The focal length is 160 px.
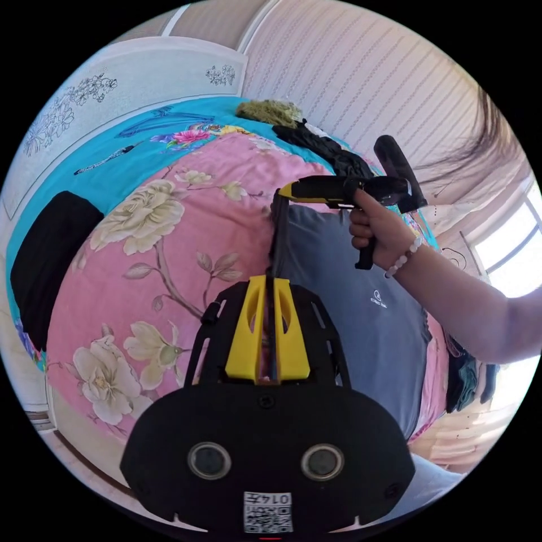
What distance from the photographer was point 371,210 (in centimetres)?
16.0

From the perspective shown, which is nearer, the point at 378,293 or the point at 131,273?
the point at 131,273

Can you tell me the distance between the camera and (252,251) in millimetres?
243

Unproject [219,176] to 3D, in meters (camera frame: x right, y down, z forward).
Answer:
(-0.119, -0.218, 0.297)

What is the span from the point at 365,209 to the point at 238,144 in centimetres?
45.5

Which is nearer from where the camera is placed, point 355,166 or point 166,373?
point 166,373

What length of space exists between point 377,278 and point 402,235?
0.766ft

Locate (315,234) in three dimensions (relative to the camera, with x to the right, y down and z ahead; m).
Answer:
(0.085, -0.083, 0.304)

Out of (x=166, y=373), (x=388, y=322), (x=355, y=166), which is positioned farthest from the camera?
(x=355, y=166)

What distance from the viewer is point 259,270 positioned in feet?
0.75

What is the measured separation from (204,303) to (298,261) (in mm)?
162

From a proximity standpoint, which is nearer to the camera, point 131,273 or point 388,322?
point 131,273

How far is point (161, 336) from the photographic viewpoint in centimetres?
14.5

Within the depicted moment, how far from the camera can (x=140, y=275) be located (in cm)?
16.1

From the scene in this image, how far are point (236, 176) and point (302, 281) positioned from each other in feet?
0.89

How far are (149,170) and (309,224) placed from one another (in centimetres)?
39.0

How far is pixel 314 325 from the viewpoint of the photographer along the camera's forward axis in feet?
0.27

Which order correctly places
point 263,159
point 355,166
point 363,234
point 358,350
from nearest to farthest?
point 363,234
point 358,350
point 263,159
point 355,166

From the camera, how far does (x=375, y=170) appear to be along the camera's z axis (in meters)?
1.00

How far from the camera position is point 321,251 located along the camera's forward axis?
291 mm

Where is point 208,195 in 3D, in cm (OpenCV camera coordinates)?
(-12.3, -15.1, 26.3)

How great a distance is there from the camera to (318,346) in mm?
71

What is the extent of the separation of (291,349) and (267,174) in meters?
0.39
